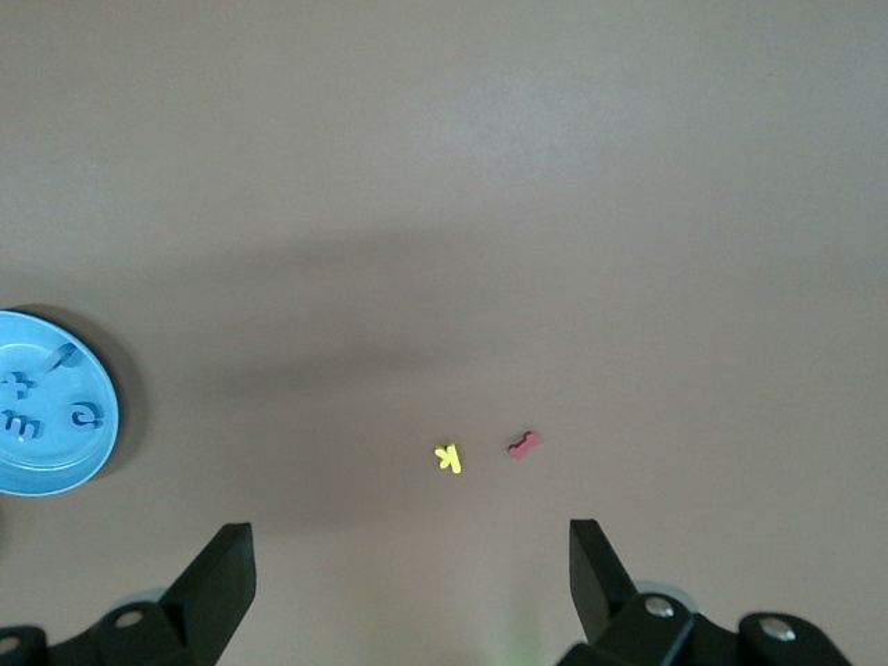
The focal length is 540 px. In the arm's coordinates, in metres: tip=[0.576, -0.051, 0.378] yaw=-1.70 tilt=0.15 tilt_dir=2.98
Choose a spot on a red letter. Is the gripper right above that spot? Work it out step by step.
Red letter: at (523, 444)
Going straight down, the gripper lands at: (433, 295)
Offset right in the picture ≈ 0.094 m
Offset up in the picture ≈ -0.162 m
Picture right, in the arm's axes = (cos(yaw), sin(yaw)) = (cos(-1.70), sin(-1.70)) = (-0.129, -0.992)
Picture up, in the arm's axes = (-sin(yaw), cos(yaw)) = (0.992, -0.129)
Move = offset right · picture right + offset up · picture up = 0.094 · (-0.129, -0.992) + (-0.162) · (0.992, -0.129) = (-0.173, -0.072) m
New position = tip + move = (0.576, -0.051) + (-0.173, -0.072) = (0.403, -0.123) m
Distance to move = √((-0.173)² + (-0.072)²) = 0.187 m
Lined up (within 0.02 m)? 0.187 ≥ 0.02, so no
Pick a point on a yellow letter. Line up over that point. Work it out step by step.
Yellow letter: at (444, 455)
Going straight down, the gripper lands at: (433, 295)
Offset right in the picture ≈ 0.009 m
Offset up in the picture ≈ -0.173 m
Picture right, in the arm's axes = (cos(yaw), sin(yaw)) = (cos(-1.70), sin(-1.70)) = (-0.129, -0.992)
Picture up, in the arm's axes = (-sin(yaw), cos(yaw)) = (0.992, -0.129)
Move = offset right · picture right + offset up · picture up = 0.009 · (-0.129, -0.992) + (-0.173) · (0.992, -0.129) = (-0.173, 0.013) m
New position = tip + move = (0.576, -0.051) + (-0.173, 0.013) = (0.403, -0.038) m
Distance to move = √((-0.173)² + 0.013²) = 0.173 m
Lined up before the move (within 0.02 m)? 0.173 ≥ 0.02, so no
